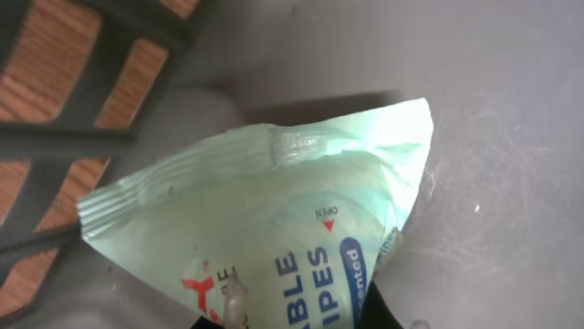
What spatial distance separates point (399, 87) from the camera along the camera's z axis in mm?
128

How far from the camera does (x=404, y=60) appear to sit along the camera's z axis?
0.415 ft

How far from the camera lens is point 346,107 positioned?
0.432ft
